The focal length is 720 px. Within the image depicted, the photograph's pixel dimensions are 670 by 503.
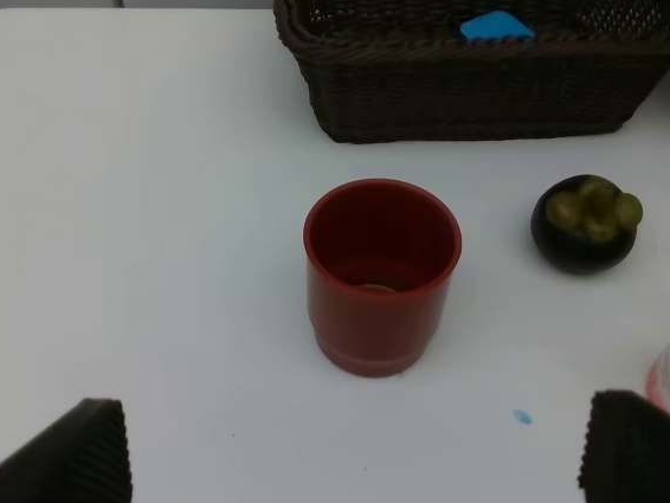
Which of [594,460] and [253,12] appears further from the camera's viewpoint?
[253,12]

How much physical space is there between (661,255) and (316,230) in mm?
247

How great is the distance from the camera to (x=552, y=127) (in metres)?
0.534

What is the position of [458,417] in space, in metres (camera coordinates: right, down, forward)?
(0.068, 0.091, 0.402)

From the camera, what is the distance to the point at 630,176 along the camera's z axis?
523mm

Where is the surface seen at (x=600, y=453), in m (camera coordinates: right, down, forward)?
(0.041, 0.031, 0.114)

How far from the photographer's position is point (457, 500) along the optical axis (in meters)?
0.374

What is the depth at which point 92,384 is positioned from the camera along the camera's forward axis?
40.2 centimetres

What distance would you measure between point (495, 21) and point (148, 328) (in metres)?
0.376

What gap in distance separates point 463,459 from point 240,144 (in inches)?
10.72

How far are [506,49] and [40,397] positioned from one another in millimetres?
340

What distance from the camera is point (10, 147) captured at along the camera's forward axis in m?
0.514

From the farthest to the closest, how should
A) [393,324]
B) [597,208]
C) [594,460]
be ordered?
[597,208], [393,324], [594,460]

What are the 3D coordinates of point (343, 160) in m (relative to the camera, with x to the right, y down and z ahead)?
(0.006, -0.066, 0.522)

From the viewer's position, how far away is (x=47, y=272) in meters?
0.446

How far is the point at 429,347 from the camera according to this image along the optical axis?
0.427 meters

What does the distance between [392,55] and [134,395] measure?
0.827 feet

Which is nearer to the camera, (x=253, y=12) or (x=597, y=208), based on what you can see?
(x=597, y=208)

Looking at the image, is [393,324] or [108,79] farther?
[108,79]

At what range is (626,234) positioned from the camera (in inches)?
17.21

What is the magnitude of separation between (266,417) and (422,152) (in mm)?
236

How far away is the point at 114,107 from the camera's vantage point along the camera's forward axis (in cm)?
54.9

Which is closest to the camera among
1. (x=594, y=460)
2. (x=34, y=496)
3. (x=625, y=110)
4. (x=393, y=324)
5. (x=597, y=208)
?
(x=34, y=496)
